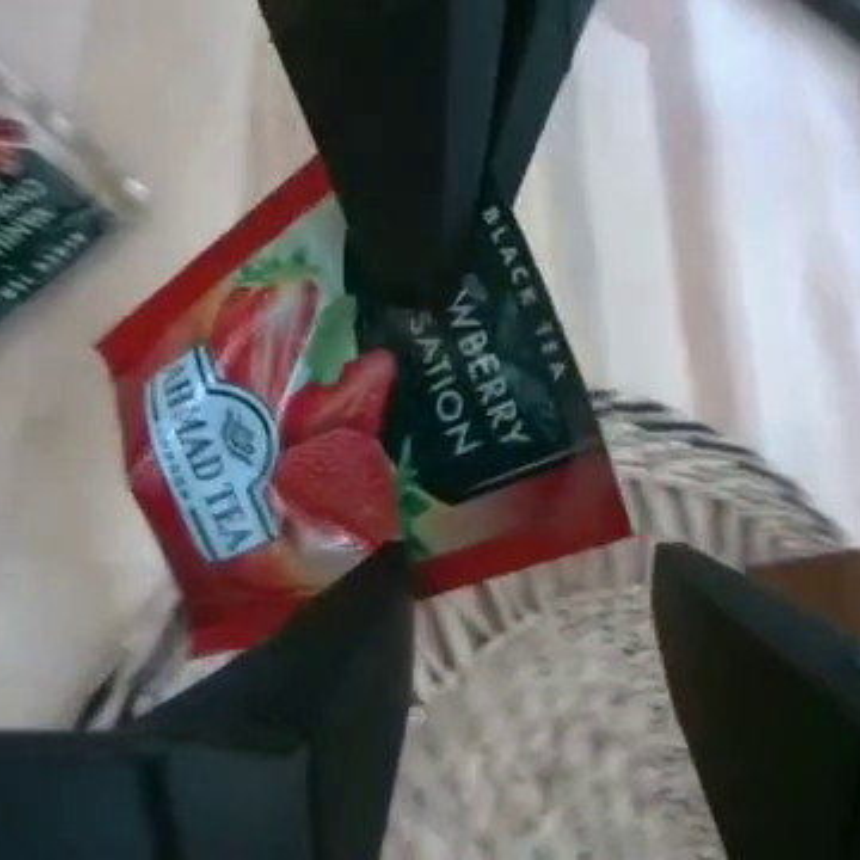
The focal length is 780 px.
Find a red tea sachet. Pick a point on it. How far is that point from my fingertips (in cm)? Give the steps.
Where the fingertips would meet: pixel (535, 567), depth ~ 10.9 cm
Red tea sachet: pixel (345, 421), depth ~ 10.5 cm
Ahead = object depth - fingertip depth = 10.5 - 10.9 = -0.4 cm
Right of the fingertips ~ -2.6 cm
Down from the fingertips ~ -2.0 cm
Straight-line distance = sqrt(ahead**2 + right**2 + down**2) = sqrt((-0.4)**2 + (-2.6)**2 + (-2.0)**2) = 3.3 cm
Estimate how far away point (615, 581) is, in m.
0.240
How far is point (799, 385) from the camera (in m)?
0.336
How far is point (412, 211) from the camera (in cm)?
9.2
